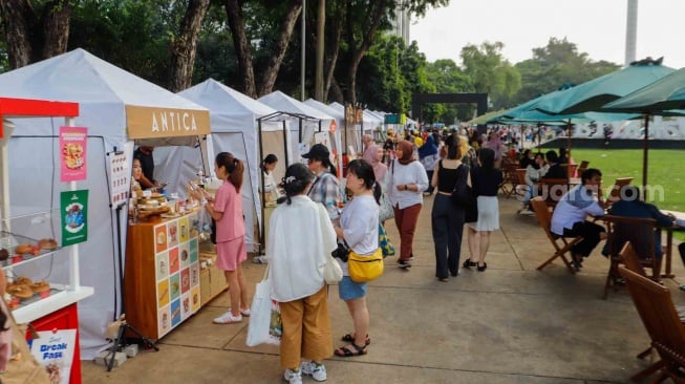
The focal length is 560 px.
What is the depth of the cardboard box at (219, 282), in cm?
610.2
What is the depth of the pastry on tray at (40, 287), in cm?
343.4
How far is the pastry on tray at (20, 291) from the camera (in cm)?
328.5
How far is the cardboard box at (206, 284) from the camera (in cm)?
578.1
